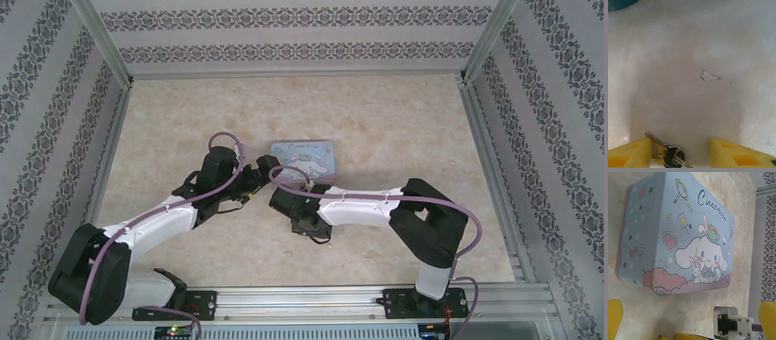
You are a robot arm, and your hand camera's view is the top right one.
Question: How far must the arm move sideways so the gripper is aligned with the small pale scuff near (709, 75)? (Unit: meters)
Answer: 0.016 meters to the right

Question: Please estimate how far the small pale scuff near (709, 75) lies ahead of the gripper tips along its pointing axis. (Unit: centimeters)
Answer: 1.0 centimeters

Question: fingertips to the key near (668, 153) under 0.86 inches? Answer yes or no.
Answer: yes

